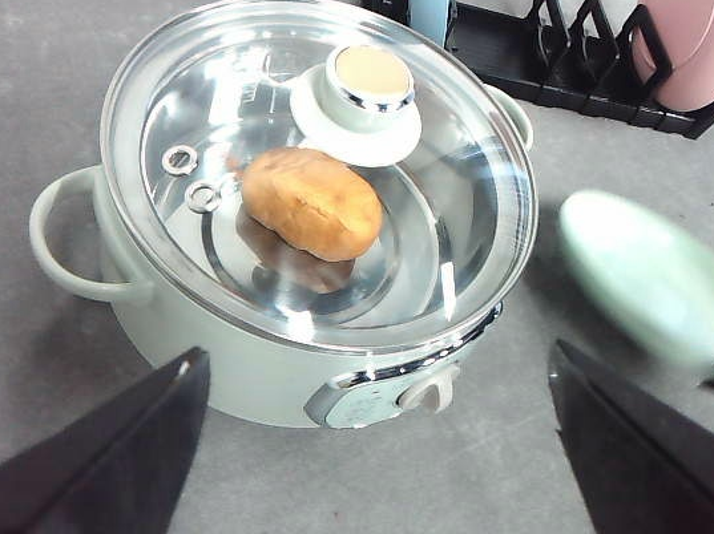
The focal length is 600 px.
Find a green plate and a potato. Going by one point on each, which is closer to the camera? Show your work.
Green plate: at (656, 280), depth ≈ 48.2 cm
Potato: at (301, 194), depth ≈ 36.4 cm
Compare the depths: 36.4 < 48.2
Answer: potato
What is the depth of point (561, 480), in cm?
42.3
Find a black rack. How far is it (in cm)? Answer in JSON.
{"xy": [547, 63], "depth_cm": 64.3}
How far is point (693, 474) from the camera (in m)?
0.078
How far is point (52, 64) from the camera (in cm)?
48.4
